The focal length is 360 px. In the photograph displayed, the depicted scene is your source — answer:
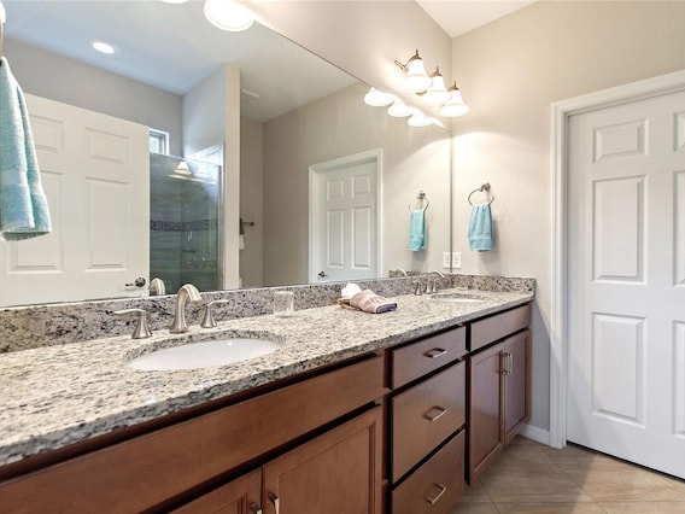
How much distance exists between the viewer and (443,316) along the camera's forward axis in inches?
53.1

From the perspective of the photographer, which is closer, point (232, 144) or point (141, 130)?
point (141, 130)

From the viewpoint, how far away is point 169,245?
3.90 feet

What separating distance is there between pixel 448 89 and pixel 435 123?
0.86ft

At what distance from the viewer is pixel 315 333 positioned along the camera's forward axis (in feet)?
3.54

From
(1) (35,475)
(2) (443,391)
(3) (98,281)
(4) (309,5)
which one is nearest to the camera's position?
(1) (35,475)

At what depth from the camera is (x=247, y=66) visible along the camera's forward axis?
1.43 metres

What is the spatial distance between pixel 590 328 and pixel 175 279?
213cm

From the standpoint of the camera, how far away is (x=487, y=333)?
1.61 m

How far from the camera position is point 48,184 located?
3.13 feet

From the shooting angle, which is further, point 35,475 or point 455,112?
point 455,112

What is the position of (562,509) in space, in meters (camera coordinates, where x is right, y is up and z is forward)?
(0.95, -1.09, 1.52)

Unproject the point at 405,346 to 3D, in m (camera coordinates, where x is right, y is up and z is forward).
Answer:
(0.20, -0.29, 1.14)

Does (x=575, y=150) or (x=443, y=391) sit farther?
(x=575, y=150)

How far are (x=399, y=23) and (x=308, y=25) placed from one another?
76 centimetres

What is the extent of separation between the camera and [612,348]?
6.25 feet

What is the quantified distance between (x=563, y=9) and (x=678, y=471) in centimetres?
250

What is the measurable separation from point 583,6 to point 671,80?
64 centimetres

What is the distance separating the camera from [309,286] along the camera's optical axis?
5.24 feet

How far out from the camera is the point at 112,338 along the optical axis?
1005mm

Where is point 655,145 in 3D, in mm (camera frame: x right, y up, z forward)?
(1564, 556, 1757)

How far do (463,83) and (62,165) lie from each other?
2.37 m

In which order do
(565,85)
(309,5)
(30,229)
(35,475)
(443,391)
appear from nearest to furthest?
1. (35,475)
2. (30,229)
3. (443,391)
4. (309,5)
5. (565,85)
